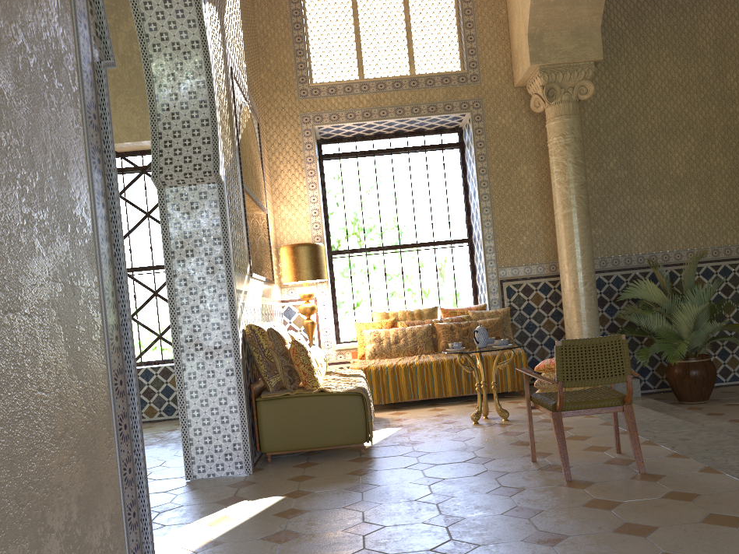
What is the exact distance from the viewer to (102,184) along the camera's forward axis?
372cm

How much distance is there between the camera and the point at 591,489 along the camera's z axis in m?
5.49

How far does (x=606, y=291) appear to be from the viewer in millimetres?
12402

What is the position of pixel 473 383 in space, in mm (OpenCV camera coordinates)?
(1667, 1699, 10924)

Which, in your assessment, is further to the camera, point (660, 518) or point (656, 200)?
point (656, 200)

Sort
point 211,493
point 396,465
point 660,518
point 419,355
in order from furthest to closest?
point 419,355, point 396,465, point 211,493, point 660,518

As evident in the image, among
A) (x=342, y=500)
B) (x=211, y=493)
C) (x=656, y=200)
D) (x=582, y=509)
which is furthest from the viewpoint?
(x=656, y=200)

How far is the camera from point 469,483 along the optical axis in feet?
19.7

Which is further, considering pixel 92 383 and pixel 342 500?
pixel 342 500

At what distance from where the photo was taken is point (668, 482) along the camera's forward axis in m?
5.45

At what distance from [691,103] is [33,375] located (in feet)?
41.7

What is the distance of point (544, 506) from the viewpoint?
5.16 metres

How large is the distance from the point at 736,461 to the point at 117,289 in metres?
5.28

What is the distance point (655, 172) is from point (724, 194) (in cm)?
132

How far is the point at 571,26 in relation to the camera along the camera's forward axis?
11453 millimetres

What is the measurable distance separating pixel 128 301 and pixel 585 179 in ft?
31.1

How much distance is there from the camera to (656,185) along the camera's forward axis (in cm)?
1252

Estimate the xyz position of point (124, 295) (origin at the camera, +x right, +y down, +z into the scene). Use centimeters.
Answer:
(-135, 10, 381)

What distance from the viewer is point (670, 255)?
1246 cm

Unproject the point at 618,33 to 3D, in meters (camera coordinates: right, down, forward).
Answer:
(4.47, -4.36, 12.63)

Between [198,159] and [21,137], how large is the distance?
175 inches

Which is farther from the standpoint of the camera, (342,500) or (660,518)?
(342,500)

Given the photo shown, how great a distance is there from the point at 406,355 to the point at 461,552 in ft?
23.6
